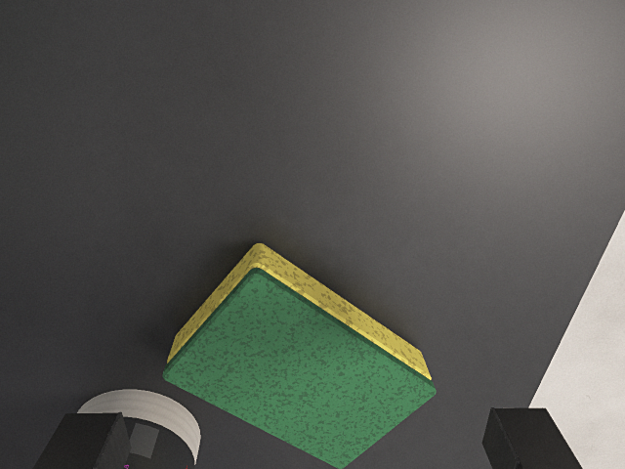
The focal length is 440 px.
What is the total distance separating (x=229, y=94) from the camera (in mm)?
144

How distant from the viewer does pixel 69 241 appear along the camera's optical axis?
0.165 m

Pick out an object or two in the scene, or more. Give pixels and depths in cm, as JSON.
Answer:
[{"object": "sponge", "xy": [298, 361], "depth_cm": 16.4}]

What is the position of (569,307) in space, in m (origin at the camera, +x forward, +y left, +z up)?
(0.191, -0.111, -0.031)

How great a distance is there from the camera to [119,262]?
0.170 metres

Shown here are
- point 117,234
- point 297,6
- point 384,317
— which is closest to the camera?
point 297,6

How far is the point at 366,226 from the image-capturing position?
16.8cm

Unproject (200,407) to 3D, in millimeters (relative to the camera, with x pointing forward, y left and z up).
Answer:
(206, 52, -81)

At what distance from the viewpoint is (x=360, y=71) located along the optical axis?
0.143 m

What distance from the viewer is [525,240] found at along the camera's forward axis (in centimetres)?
17.4

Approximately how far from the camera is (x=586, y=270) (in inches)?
7.17

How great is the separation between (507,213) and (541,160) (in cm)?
2.2

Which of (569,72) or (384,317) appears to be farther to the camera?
(384,317)

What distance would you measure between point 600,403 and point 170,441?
207 millimetres

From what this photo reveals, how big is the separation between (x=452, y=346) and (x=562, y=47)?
0.407 feet

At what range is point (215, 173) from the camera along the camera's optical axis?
0.155 metres

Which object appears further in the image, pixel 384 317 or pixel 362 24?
pixel 384 317

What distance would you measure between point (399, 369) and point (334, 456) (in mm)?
54
